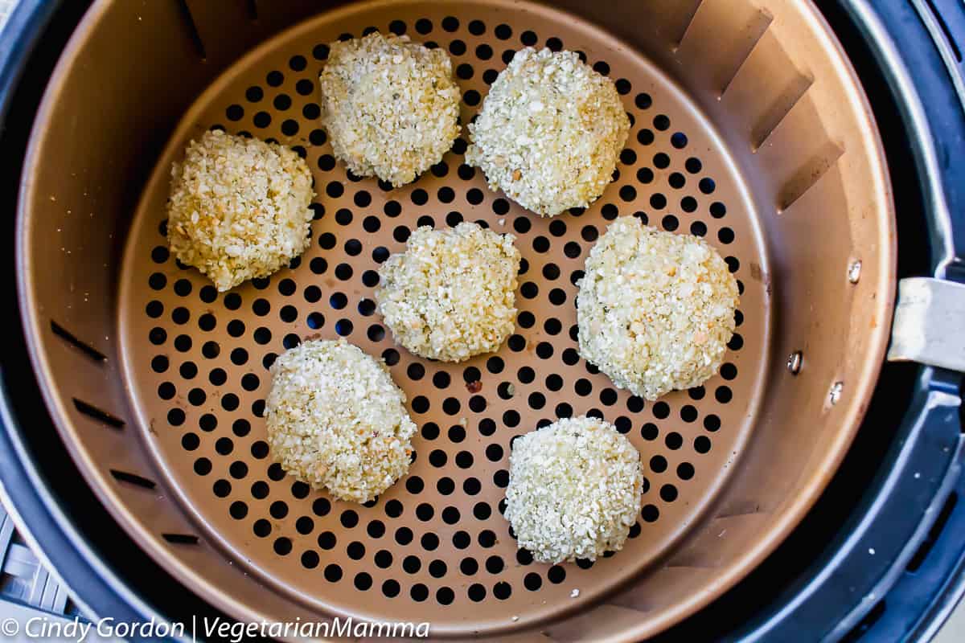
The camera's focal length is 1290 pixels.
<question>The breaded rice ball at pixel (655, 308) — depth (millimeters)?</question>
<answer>368 millimeters</answer>
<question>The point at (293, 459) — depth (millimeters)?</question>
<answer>365 millimeters</answer>
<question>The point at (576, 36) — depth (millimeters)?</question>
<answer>403 millimeters</answer>
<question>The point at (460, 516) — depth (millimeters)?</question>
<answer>378 millimeters</answer>
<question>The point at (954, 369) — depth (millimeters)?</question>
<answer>320 millimeters</answer>
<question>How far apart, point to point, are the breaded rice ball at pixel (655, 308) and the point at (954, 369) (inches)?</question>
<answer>3 inches</answer>
